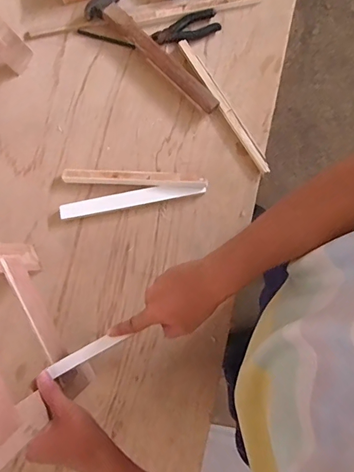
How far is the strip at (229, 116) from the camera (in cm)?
73.3
